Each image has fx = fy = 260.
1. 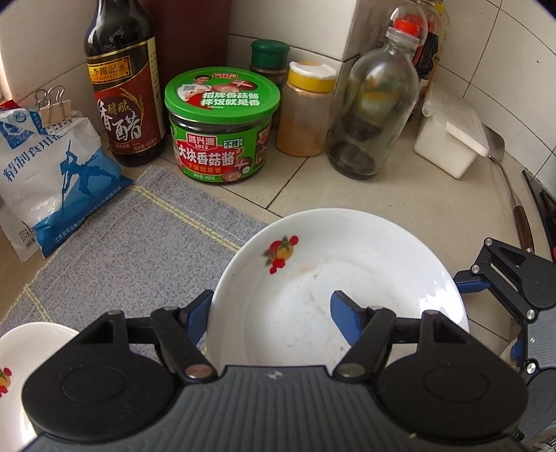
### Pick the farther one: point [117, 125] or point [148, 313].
Probably point [117, 125].

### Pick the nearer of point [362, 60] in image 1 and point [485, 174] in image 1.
Should be point [362, 60] in image 1.

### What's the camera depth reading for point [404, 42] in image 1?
It's about 15.1 centimetres away.

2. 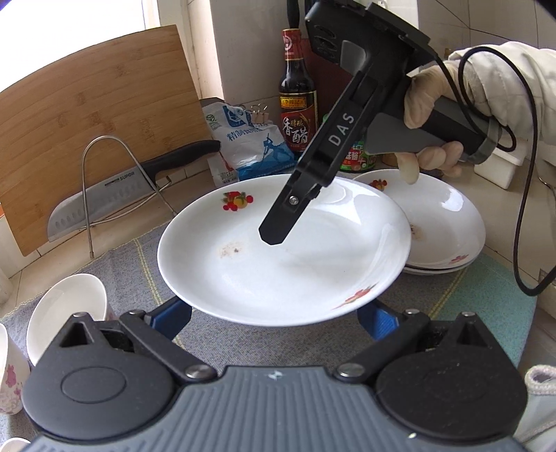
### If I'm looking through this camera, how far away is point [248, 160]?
Close to 39.7 centimetres.

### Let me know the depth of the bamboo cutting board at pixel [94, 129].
Depth: 27.8 centimetres.

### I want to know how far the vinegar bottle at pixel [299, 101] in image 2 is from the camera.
38.9 centimetres from the camera.

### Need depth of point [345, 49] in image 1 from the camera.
Somewhere near 21.2 centimetres.

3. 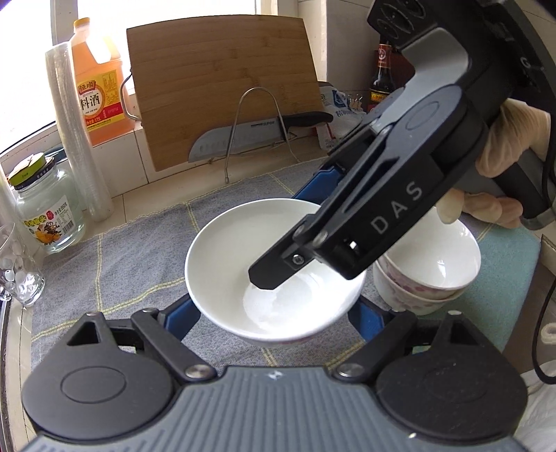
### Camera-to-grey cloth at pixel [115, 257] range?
29.6 centimetres or so.

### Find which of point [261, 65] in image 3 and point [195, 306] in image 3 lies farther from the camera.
Point [261, 65] in image 3 is further.

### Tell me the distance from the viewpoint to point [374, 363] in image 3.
The camera is 6.1 centimetres from point [374, 363] in image 3.

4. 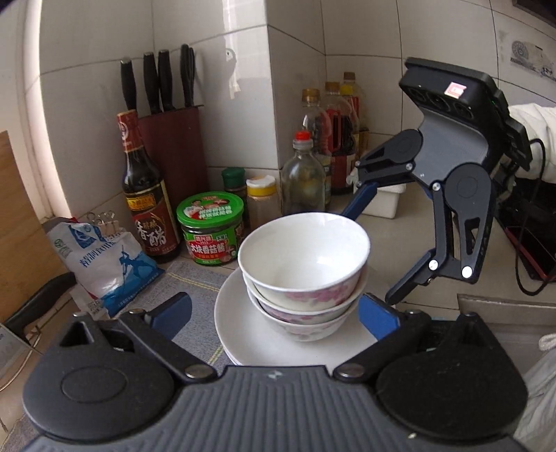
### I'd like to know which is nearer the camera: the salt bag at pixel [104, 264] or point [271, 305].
Going with point [271, 305].

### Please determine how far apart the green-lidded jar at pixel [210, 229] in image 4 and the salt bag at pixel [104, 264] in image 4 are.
Roughly 16.1 centimetres in a straight line.

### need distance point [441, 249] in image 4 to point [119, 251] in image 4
Around 37.6 centimetres.

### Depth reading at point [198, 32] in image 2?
Depth: 37.7 centimetres.

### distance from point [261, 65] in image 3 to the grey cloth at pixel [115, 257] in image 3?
I'd say 39.4 centimetres.

